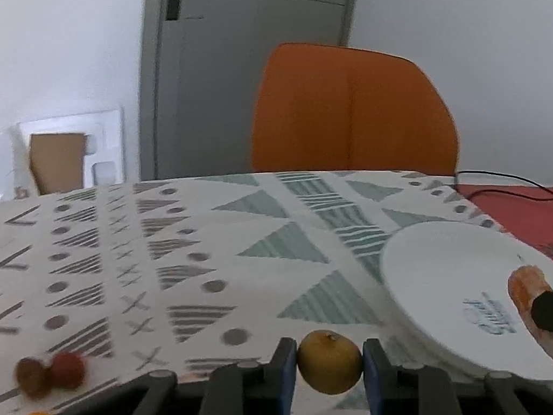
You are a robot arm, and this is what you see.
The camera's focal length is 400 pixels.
Operator: Is pulling the red fruit located at (68, 366) to the right in the photo a way to move it away from the small yellow-brown round fruit located at (328, 359)?
Robot: no
Operator: Were the wrist camera rolled upside down about its lens axis, would the small yellow-brown round fruit located at (328, 359) show up to the left or right of the red fruit located at (68, 366)?
Robot: left
